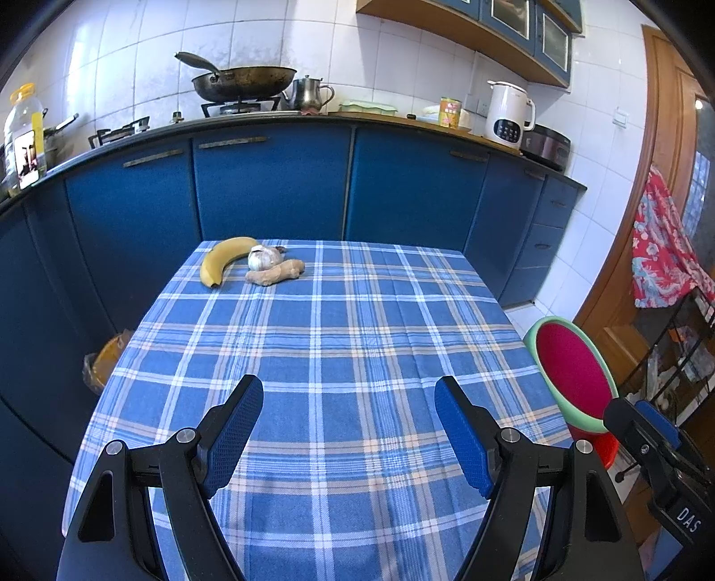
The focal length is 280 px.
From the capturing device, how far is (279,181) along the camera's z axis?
593mm

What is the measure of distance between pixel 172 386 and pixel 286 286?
0.722 ft

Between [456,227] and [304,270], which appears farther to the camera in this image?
[456,227]

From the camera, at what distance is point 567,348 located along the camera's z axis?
1.450ft

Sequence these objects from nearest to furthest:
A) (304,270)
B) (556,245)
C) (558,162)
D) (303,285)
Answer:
(303,285)
(304,270)
(558,162)
(556,245)

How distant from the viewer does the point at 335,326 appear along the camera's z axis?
349 millimetres

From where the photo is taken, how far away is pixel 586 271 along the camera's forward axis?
3.434 ft

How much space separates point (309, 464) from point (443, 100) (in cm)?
102.7

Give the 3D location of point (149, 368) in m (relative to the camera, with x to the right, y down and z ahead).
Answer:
(-0.237, 0.074, 0.256)

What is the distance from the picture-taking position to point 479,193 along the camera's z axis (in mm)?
800

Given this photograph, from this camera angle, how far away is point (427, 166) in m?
0.686

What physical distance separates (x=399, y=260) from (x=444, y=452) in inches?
13.94

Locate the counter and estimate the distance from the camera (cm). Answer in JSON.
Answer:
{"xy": [413, 178], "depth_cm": 70.0}

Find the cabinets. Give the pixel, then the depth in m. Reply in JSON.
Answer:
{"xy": [273, 188], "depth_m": 0.599}

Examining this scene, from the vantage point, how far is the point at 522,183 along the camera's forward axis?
82.6 centimetres

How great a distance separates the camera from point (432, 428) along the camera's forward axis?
24.4 centimetres

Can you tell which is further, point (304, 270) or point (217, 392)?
point (304, 270)

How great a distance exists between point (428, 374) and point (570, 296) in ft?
4.676

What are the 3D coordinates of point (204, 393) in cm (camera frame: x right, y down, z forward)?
(-15.2, 9.1, 24.7)
